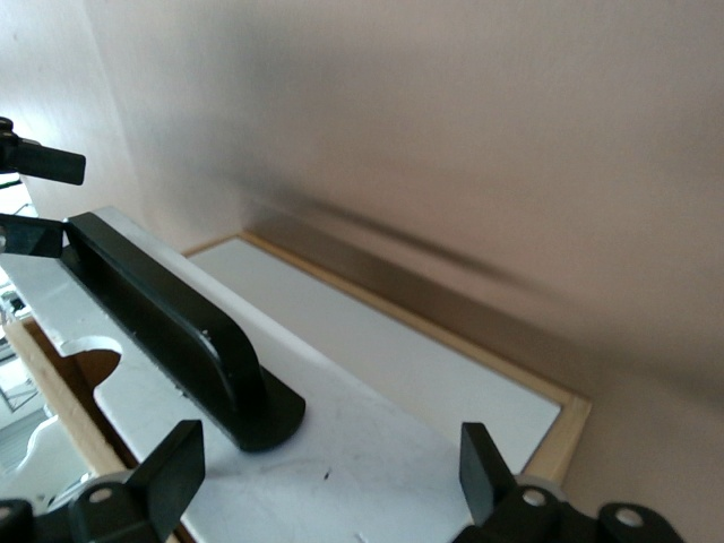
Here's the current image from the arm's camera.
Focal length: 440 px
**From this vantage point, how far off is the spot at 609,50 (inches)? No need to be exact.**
Close to 7 inches.

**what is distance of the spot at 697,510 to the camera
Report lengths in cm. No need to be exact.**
Somewhere near 23 centimeters.

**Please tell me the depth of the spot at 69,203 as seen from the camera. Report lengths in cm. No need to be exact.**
Depth: 88 centimeters.

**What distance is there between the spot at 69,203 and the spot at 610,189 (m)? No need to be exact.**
1.00 meters or so.

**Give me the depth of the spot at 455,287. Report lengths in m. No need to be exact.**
It's roughly 0.28 meters from the lens.

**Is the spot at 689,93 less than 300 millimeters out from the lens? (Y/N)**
Y

